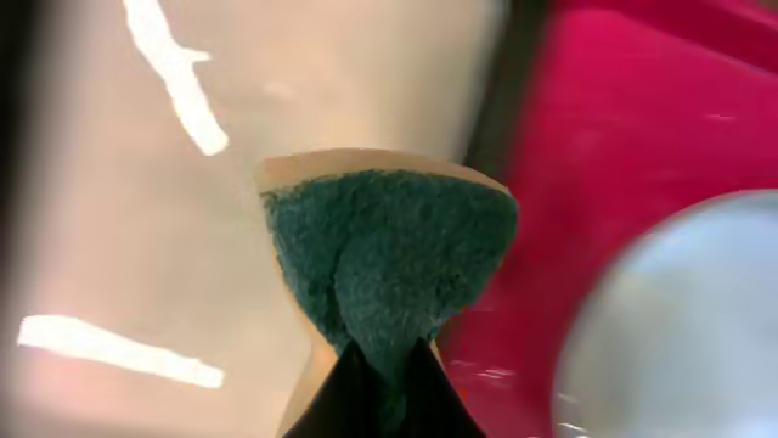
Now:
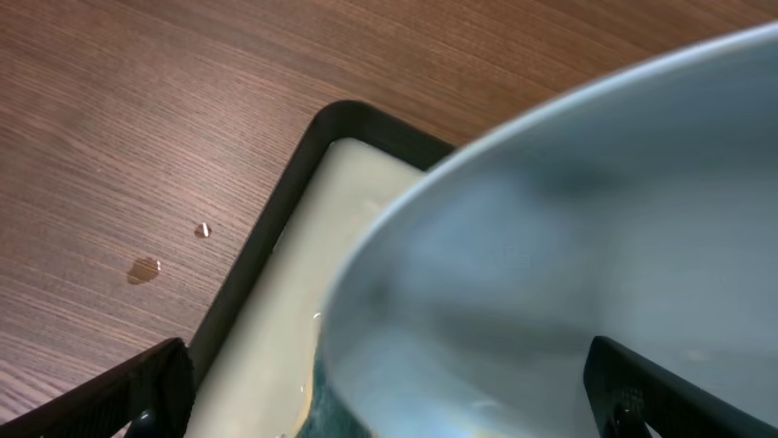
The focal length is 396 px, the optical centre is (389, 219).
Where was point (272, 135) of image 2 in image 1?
out of view
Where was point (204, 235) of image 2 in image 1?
out of view
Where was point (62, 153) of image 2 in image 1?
out of view
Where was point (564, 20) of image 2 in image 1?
out of view
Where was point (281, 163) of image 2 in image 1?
out of view
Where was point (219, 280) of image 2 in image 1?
out of view
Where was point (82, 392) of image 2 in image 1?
on the gripper
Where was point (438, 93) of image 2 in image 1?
out of view
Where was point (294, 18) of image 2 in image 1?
out of view
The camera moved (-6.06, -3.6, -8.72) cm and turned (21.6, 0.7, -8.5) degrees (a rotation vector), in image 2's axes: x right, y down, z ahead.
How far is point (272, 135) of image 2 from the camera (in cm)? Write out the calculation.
Match in image 1: out of view, so can't triangulate
Depth by eye ≈ 27.2 cm
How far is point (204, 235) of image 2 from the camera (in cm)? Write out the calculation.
Match in image 1: out of view, so can't triangulate
Depth by eye ≈ 25.3 cm
